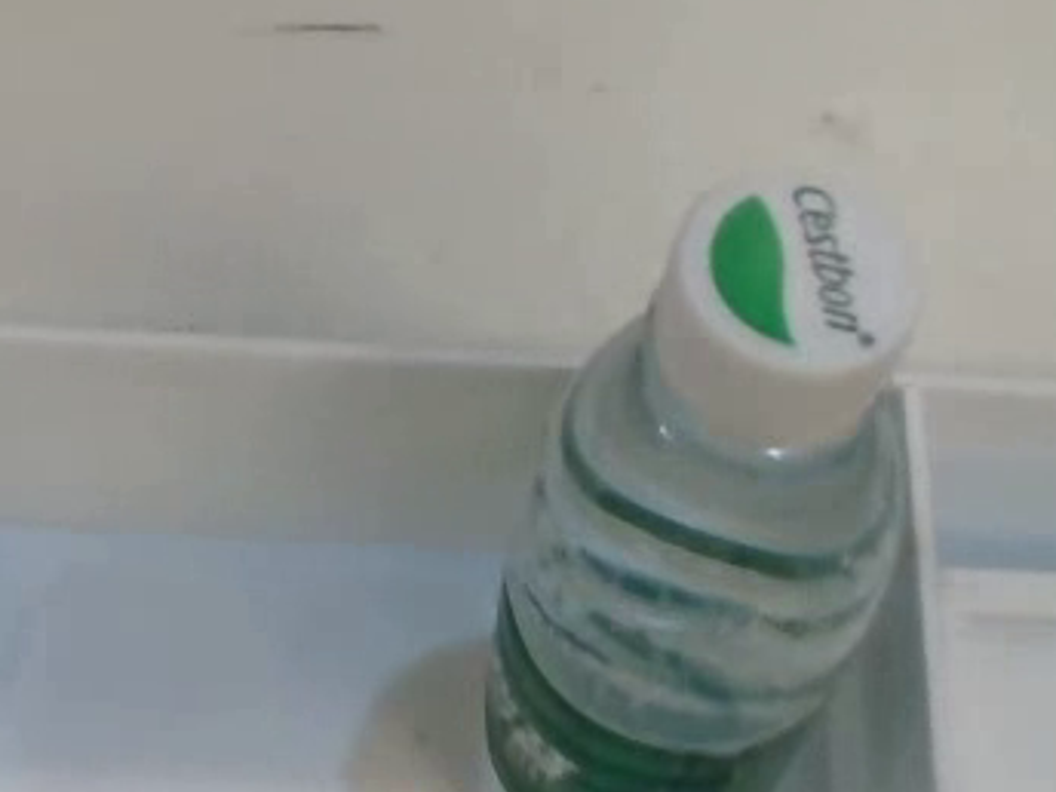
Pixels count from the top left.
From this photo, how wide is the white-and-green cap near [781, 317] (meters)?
about 0.033 meters
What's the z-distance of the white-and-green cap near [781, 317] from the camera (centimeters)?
about 25.0 centimeters
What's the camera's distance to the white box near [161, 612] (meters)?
about 0.402 meters
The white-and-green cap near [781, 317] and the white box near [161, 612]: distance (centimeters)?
about 19.4 centimeters
